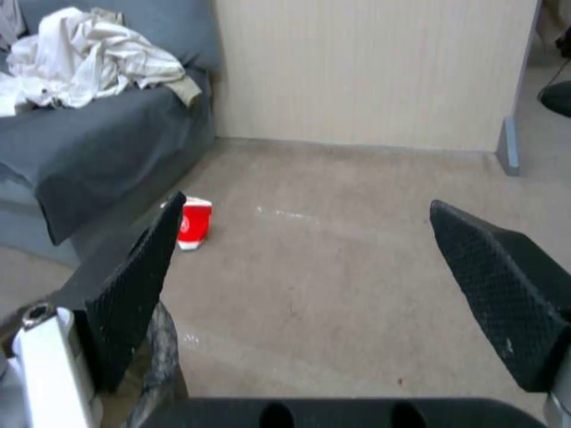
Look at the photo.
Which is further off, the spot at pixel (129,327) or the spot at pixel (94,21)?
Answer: spot at pixel (94,21)
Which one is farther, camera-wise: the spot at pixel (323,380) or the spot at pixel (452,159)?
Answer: spot at pixel (452,159)
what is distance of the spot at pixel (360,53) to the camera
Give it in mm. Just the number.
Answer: 1118
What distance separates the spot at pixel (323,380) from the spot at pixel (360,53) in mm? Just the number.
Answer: 924
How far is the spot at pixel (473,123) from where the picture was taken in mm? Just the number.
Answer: 1112
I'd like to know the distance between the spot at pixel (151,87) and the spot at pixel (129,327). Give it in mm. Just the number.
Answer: 1111
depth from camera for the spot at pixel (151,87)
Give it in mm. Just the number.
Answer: 1031
